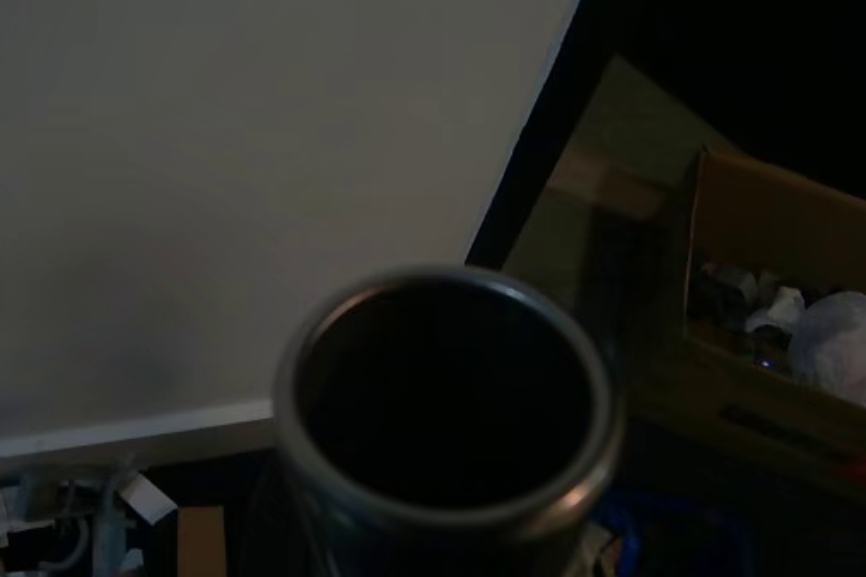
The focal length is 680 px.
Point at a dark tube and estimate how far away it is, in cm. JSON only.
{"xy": [444, 451], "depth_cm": 11.3}
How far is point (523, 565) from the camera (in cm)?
7.8
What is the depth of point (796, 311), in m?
0.78
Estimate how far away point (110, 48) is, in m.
0.29
